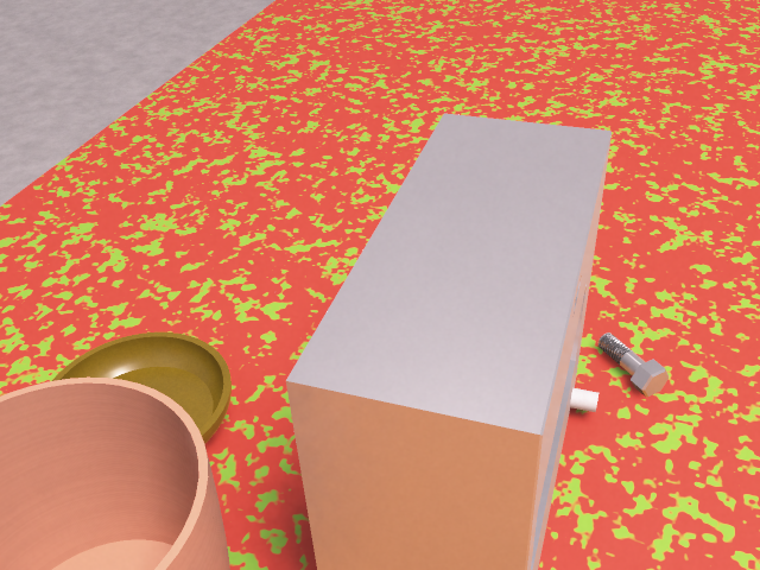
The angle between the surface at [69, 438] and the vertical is 2°.
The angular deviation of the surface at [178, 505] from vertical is 6°.
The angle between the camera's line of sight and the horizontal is 38°.
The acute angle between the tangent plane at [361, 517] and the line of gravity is 0°.
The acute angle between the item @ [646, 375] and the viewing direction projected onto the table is 26°.
